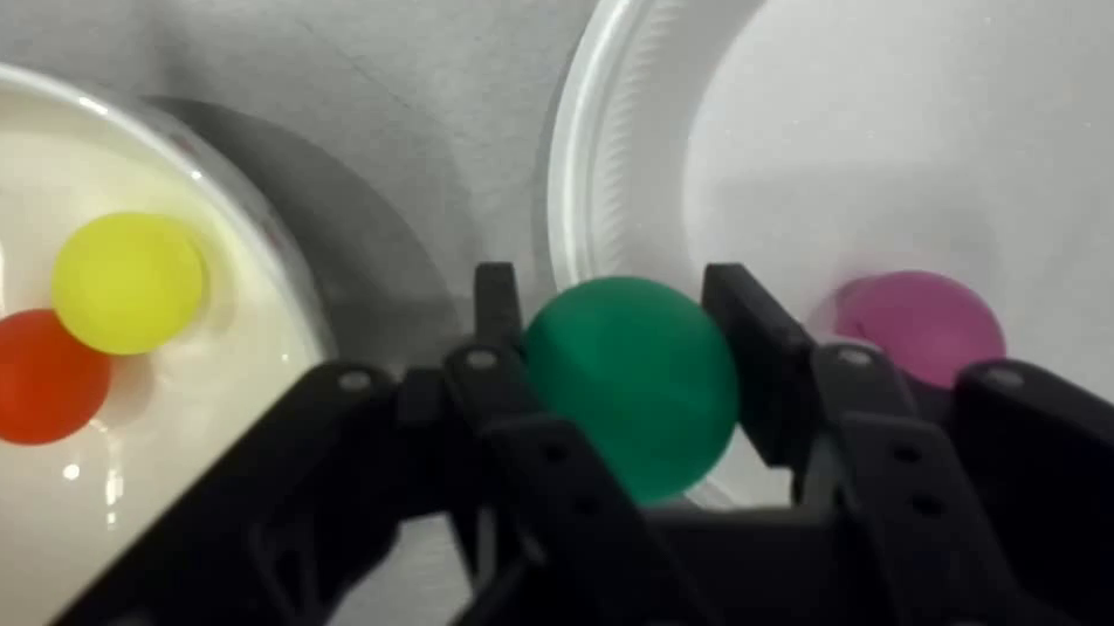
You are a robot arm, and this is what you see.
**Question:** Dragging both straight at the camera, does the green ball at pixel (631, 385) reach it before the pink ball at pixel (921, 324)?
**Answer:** yes

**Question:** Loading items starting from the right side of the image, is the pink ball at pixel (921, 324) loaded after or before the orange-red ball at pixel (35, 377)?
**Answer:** before

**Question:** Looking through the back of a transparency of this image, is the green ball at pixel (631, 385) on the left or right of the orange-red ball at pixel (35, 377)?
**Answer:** left

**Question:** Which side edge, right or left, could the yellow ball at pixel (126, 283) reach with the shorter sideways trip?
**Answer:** left

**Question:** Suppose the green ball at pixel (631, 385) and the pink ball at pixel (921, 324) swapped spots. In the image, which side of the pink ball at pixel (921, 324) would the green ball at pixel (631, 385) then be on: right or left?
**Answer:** right

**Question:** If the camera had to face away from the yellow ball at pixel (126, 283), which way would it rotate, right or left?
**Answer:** right

